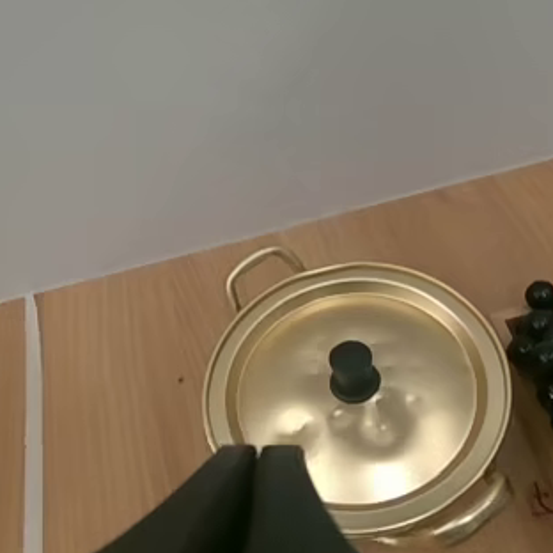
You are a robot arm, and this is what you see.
What's the grasp width for the small black knob at (x=353, y=367), in cm? 2.5 centimetres
Estimate the camera's range to the small black knob at (x=353, y=367). I need it in cm. 34.7 centimetres
